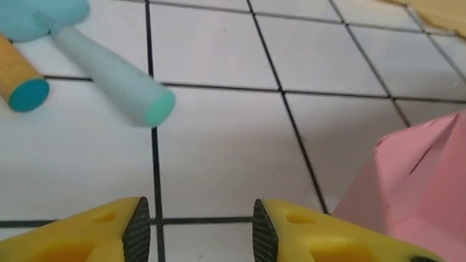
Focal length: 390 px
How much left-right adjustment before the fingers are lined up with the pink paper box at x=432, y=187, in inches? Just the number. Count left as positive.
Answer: -5.0
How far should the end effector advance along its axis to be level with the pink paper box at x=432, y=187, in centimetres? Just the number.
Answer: 9.1
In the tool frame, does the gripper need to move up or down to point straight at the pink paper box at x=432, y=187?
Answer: down
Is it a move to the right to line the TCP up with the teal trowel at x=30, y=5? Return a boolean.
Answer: false
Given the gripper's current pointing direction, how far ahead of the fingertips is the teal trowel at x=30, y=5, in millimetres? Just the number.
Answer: 210
